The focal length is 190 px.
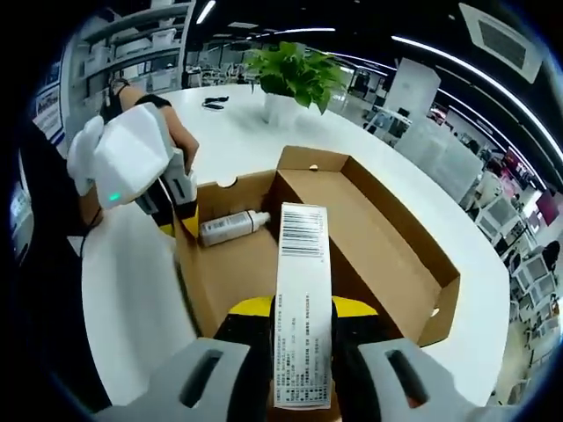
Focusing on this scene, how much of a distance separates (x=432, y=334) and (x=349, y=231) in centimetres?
16.3

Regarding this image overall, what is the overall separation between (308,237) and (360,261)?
11.7 centimetres

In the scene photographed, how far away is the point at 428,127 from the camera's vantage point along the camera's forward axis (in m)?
0.711

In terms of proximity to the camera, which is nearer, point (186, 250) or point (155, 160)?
point (155, 160)

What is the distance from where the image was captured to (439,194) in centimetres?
59.5

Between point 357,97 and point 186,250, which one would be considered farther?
point 357,97

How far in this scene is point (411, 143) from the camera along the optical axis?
0.794m

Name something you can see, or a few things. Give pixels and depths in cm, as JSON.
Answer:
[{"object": "potted green plant", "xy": [295, 75], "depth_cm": 48.5}, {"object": "white bottle", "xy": [230, 227], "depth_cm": 25.5}, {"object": "flat white packet", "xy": [304, 299], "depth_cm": 8.4}, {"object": "brown shoe box", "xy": [369, 237], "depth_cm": 23.1}, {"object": "white table", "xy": [237, 132], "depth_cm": 54.6}]

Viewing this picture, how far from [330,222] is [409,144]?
897 mm

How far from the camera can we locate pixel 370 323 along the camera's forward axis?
72mm

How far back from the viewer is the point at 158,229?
0.252 m

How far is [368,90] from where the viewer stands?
435.7cm

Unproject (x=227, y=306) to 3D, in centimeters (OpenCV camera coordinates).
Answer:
(-8.6, 11.6, 20.3)

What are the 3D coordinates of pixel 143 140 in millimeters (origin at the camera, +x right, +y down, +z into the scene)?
(-117, -58, 98)

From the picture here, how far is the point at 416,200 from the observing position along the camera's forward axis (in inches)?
19.55

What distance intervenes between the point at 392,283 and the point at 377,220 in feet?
0.388

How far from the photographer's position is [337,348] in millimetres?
64

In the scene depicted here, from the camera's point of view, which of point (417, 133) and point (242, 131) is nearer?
point (242, 131)
